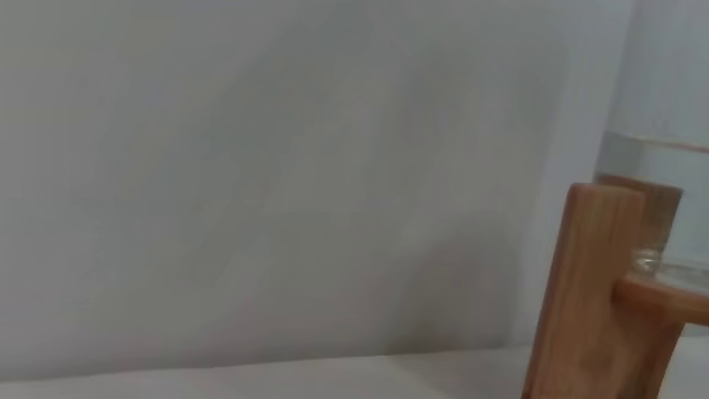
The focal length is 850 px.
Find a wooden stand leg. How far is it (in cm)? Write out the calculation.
Position in the image: (590, 343)
Edge pixels: (539, 323), (648, 347)
Span in the image = √((648 − 539)² + (347 − 323)²) = 112 px
Real span ≈ 5.6 cm
Distance from the camera = focal length × real span / span in the image = 850 × 5.6 / 112 = 42.5 cm
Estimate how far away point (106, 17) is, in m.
0.421
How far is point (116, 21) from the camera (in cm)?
42.4
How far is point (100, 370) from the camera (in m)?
0.479
